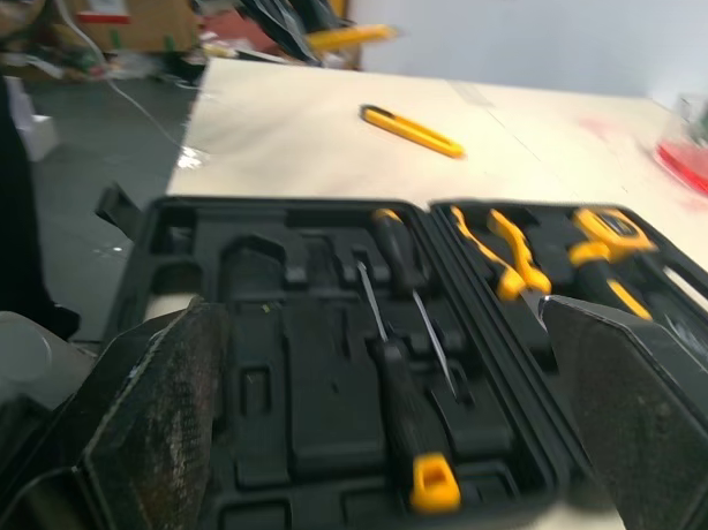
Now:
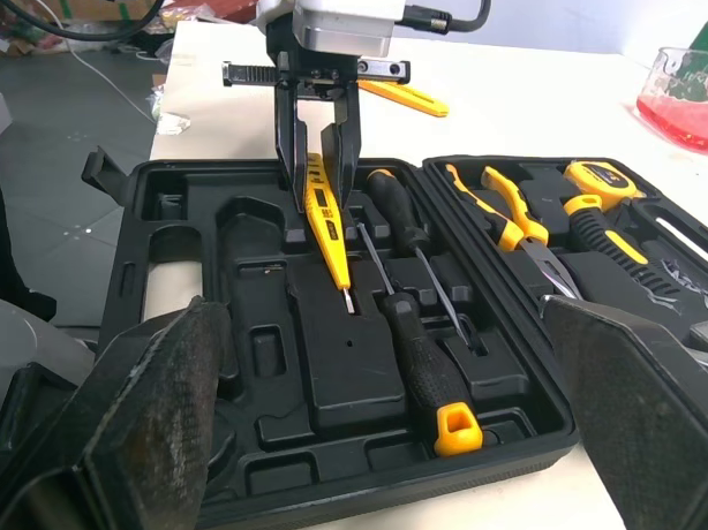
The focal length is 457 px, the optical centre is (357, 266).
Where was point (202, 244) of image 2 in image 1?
[203, 281]
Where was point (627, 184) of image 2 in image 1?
[637, 235]
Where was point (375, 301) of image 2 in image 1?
[366, 345]
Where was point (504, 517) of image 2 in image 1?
out of view
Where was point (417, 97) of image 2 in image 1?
[434, 137]
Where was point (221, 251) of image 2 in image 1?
[222, 287]
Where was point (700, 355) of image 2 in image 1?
hidden
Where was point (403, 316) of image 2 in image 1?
[391, 361]
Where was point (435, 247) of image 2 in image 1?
[432, 292]
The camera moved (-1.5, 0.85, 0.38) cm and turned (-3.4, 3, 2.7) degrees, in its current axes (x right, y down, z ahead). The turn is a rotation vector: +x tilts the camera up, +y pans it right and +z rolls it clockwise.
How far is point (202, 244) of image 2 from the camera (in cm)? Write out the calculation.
In image 1: (203, 281)
Lens distortion: small
Without the rotation = (203, 281) rotated by (3.4, -3, -2.7) degrees = (176, 262)
Shift in x = 176 - 202 = -26 px
Pixels from centre = 176 - 357 = -181 px
Depth = (focal length * move right - pixels from centre * move ahead) / shift = (457 * (-1.5) - (-181) * 0.38) / (-26) = (-685.5 - (-68.78)) / (-26) = -616.72 / (-26) = 23.7 cm
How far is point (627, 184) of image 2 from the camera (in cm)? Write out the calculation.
In image 1: (637, 235)
Lens distortion: small
Without the rotation = (637, 235) rotated by (3.4, -3, -2.7) degrees = (604, 197)
Shift in x = 604 - 627 = -23 px
Pixels from centre = 604 - 357 = 247 px
Depth = (focal length * move right - pixels from centre * move ahead) / shift = (457 * (-1.5) - 247 * 0.38) / (-23) = (-685.5 - 93.86) / (-23) = -779.36 / (-23) = 33.9 cm
